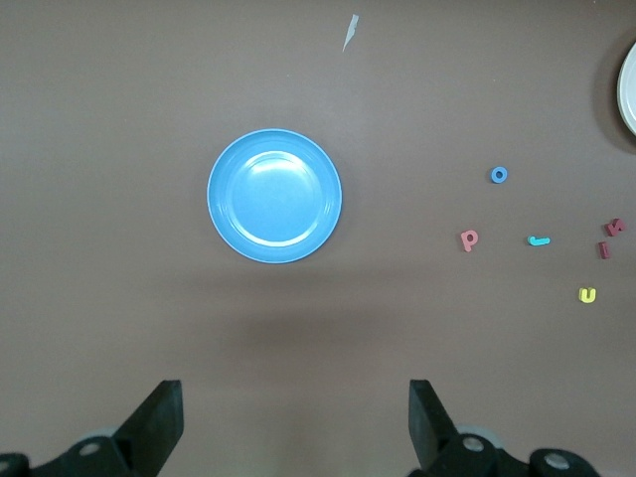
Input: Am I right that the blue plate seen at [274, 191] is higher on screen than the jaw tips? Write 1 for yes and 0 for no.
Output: 1
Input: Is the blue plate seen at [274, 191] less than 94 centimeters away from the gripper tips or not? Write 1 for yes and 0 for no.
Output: 1
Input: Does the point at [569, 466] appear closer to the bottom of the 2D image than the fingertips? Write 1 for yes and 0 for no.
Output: 1
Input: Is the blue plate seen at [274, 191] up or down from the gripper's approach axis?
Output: up
